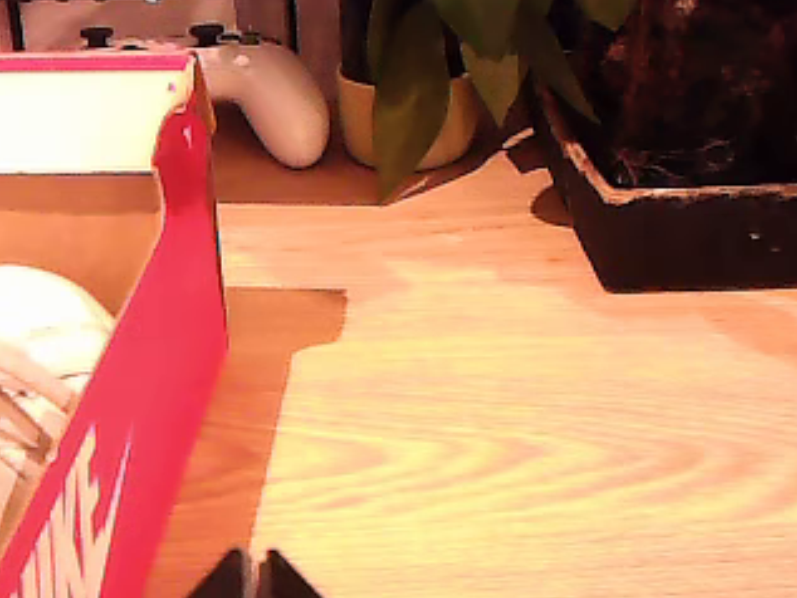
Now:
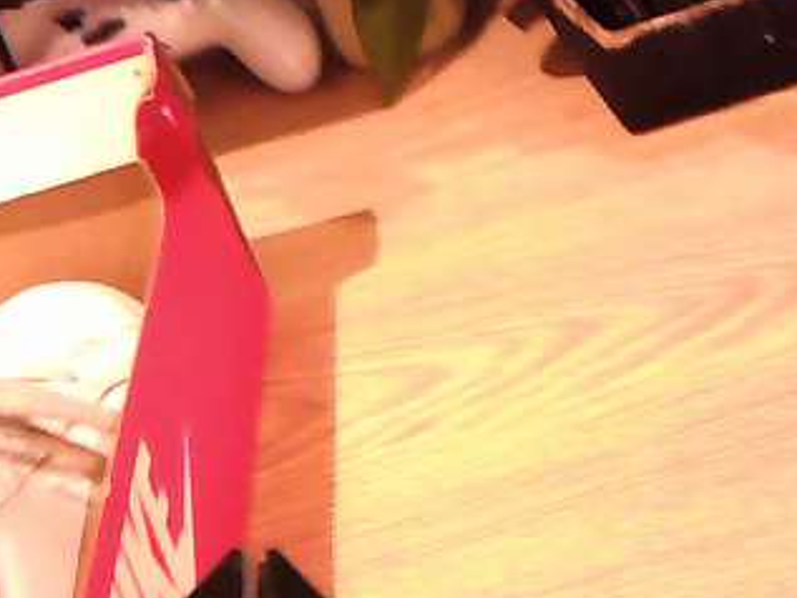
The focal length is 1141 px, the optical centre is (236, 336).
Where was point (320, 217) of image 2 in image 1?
[293, 284]
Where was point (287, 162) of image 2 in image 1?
[271, 227]
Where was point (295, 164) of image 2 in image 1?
[278, 231]
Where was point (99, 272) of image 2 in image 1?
[69, 269]
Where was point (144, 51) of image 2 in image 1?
[185, 68]
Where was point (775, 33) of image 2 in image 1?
[761, 234]
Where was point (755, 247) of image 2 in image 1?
[701, 420]
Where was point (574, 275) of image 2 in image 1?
[526, 400]
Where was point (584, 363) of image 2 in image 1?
[520, 482]
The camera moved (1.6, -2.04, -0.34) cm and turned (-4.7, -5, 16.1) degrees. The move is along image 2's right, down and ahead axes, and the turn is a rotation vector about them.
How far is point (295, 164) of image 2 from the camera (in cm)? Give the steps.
Match in image 1: (278, 231)
Lens distortion: small
With the camera's turn undone = (278, 231) rotated by (4.7, 5, -16.1) degrees = (333, 114)
Shift in y = 114 - 164 = -50 px
Pixels from centre = 114 - 336 = -222 px
Depth = (focal length * move down - pixels from centre * move ahead) / shift = (1141 * (-2.04) - (-222) * (-0.34)) / (-50) = (-2327.64 - 75.48) / (-50) = -2403.12 / (-50) = 48.1 cm
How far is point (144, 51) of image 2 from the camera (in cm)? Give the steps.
Match in image 1: (185, 68)
Lens distortion: small
With the camera's turn undone = (185, 68) rotated by (4.7, 5, -16.1) degrees = (196, -19)
Shift in y = -19 - 51 = -70 px
Pixels from centre = -19 - 336 = -355 px
Depth = (focal length * move down - pixels from centre * move ahead) / shift = (1141 * (-2.04) - (-355) * (-0.34)) / (-70) = (-2327.64 - 120.7) / (-70) = -2448.34 / (-70) = 35.0 cm
